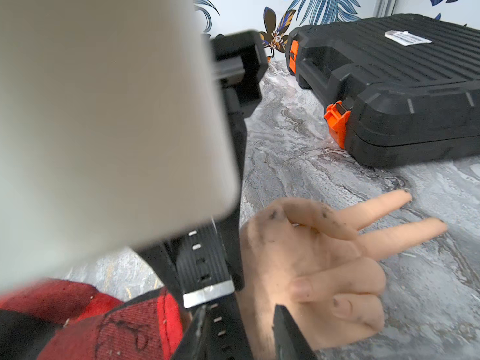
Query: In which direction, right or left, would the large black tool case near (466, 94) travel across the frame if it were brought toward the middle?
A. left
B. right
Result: A
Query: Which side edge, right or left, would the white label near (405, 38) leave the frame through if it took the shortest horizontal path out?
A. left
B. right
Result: B
